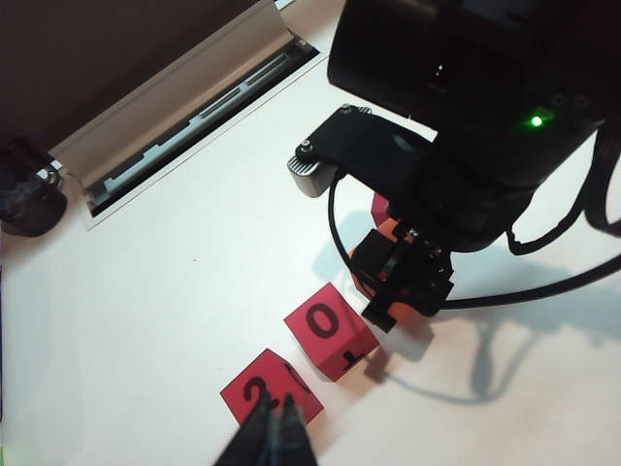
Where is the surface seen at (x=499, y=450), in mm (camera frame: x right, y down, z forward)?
(127, 152, 311)

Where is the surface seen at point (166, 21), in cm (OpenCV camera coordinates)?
(-20.0, -27.9, 58.2)

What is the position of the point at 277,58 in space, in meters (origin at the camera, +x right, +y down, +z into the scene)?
(-0.058, -0.248, 0.625)

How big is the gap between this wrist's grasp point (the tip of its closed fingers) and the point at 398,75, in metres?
0.14

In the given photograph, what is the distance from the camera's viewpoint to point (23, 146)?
0.57 metres

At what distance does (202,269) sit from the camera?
18.78 inches

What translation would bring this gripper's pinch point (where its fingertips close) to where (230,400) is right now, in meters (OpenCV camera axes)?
(-0.058, 0.089, 0.243)

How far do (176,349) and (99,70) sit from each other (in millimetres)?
382

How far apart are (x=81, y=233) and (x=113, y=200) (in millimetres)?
57

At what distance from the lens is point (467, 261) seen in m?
0.39

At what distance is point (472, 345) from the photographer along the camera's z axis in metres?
0.35

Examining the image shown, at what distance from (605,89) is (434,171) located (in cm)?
9.0

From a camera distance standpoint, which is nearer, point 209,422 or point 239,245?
point 209,422

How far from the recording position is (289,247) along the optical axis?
45.5 centimetres

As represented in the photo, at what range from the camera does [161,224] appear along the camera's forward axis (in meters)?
0.53

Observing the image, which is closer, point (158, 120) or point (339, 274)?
point (339, 274)

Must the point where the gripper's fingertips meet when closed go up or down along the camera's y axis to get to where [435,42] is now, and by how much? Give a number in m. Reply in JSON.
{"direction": "up", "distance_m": 0.110}

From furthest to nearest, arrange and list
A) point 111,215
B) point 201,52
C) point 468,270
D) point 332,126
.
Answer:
point 201,52 → point 111,215 → point 468,270 → point 332,126

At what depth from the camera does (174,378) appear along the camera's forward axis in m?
0.42

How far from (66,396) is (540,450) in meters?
0.43

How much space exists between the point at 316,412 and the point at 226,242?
21.1 centimetres

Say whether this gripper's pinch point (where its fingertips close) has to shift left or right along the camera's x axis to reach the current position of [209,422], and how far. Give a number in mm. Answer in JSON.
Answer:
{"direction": "left", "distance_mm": 87}

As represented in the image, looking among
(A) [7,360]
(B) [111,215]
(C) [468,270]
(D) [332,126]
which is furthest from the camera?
(B) [111,215]

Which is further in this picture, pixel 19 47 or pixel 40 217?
pixel 40 217

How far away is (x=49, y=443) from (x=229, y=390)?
0.747 ft

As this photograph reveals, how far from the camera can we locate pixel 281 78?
600 millimetres

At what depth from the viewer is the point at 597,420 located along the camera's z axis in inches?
11.86
